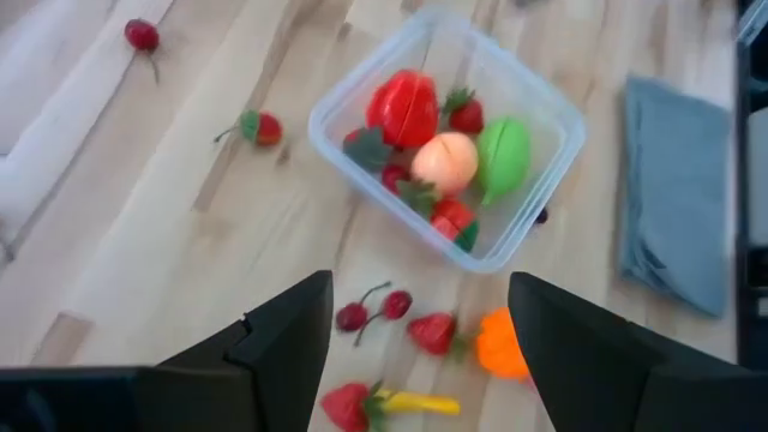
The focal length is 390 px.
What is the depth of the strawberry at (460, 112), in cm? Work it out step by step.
Physical size: about 2.9 cm
Endpoints: (448, 114), (481, 109)
Size in pixels = sqrt((481 - 448)^2 + (114 - 109)^2) = 33 px
Depth = focal length * physical size / size in pixels = 390 * 2.9 / 33 = 34.3 cm
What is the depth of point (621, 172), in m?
0.391
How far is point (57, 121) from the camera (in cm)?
29.3
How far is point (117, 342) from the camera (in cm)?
26.0
